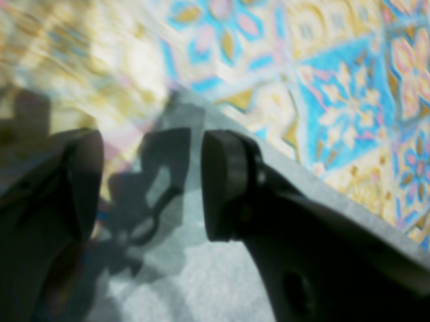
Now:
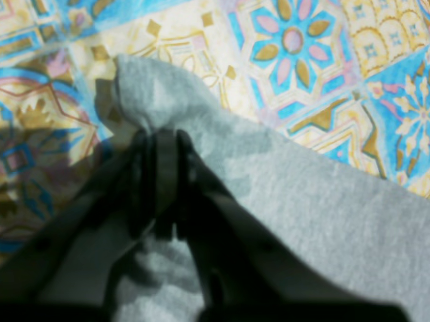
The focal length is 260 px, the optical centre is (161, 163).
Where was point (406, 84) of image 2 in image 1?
[339, 72]
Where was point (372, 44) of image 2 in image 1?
[309, 23]
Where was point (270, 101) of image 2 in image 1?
[183, 71]
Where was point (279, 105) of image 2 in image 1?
[193, 77]
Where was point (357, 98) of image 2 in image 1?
[283, 81]
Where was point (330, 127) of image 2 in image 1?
[249, 109]
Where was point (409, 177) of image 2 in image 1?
[327, 168]
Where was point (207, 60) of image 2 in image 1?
[109, 11]
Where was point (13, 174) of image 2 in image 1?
out of view
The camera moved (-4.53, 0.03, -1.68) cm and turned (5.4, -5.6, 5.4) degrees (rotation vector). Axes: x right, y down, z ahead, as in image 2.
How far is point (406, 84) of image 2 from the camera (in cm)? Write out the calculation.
In image 1: (339, 72)
Lens distortion: too large to triangulate
Depth by eye ≈ 19.0 cm
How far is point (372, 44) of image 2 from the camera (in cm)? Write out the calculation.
In image 1: (309, 23)
Lens distortion: small
Without the rotation = (309, 23) rotated by (-5.4, 5.6, -5.4) degrees = (323, 32)
Disparity in x = 323 - 372 = -49 px
Pixels from centre = 323 - 161 = 162 px
Depth = (focal length × move right - pixels from centre × move ahead) / disparity = (260 × (-4.53) - 162 × (-1.68)) / (-49) = (-1177.8 - (-272.16)) / (-49) = -905.64 / (-49) = 18.5 cm
